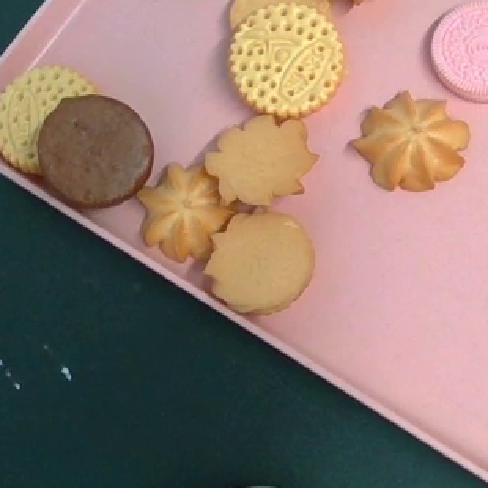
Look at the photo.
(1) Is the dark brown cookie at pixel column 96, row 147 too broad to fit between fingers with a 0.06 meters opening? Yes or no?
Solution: No.
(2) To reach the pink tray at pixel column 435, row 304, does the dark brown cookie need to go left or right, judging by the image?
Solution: Right.
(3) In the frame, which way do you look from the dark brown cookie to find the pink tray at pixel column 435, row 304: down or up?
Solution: Down.
